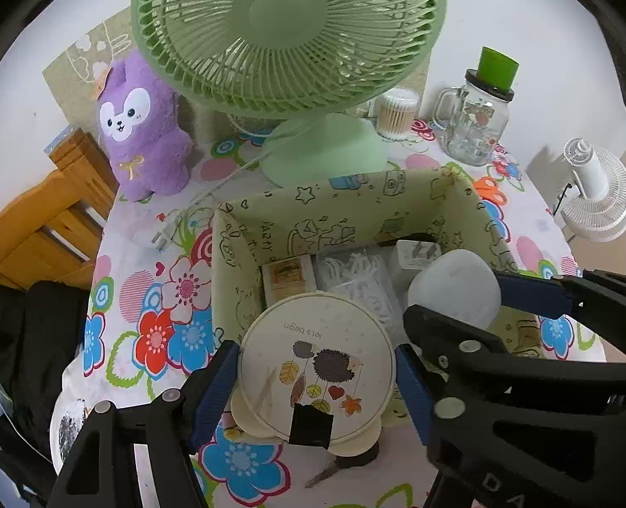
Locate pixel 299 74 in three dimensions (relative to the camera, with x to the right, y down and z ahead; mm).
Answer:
(-9, -122, 141)

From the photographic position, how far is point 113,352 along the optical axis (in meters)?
0.211

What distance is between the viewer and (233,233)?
17.6 centimetres

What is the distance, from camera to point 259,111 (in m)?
0.191

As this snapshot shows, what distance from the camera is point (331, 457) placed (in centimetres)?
16.1

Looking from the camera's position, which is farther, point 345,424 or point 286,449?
point 286,449

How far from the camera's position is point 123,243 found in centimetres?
28.6

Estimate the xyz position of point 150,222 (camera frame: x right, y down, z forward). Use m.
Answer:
(-0.221, -0.047, 0.298)

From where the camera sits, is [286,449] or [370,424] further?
[286,449]

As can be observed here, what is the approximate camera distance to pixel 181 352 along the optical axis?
21.2 centimetres

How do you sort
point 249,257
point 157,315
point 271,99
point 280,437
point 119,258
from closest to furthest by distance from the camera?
point 280,437 → point 271,99 → point 249,257 → point 157,315 → point 119,258

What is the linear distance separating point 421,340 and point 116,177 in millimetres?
402

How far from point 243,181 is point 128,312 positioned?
0.218 meters

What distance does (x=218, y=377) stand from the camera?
8.4 cm

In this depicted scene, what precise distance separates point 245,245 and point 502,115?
1.173 ft

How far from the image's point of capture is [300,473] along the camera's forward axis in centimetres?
15.4

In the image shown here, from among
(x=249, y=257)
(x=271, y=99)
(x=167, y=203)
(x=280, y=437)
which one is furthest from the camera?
(x=167, y=203)

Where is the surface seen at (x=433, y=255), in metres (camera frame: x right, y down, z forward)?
(0.098, -0.001, 0.191)

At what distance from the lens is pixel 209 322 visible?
0.226 m

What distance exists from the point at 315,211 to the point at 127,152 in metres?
0.266

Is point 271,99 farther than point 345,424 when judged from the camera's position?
Yes

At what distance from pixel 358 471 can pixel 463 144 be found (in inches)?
16.24

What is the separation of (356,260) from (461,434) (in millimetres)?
183
